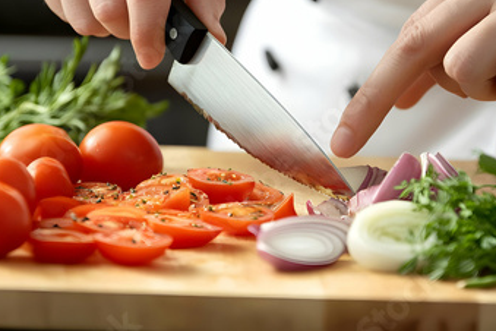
### How far off is the point at (441,270) from whoever took this picture?
Approx. 870 millimetres.

### What's the distance to the red onion slice @ (388,183) from the camera position?
Approx. 968 millimetres.

### The knife @ (245,106) is how far from the white onion slice @ (302,242)?
Approx. 169 millimetres.

### What is the depth value of the point at (438,221)?
Approx. 879 millimetres.

### Straight-line distance, the whole red tomato @ (43,147) to the red onion slice @ (388,183)?
Approx. 291 millimetres.

### What's the z-distance of the whole red tomato @ (43,147) from the camera?
Approx. 1061 millimetres.

### What's the as-the-crow-flies distance from the point at (438,221) to the point at (441,270)?
Approx. 33 millimetres.

### Estimate depth: the white onion slice @ (302,242).
Approx. 909 millimetres.

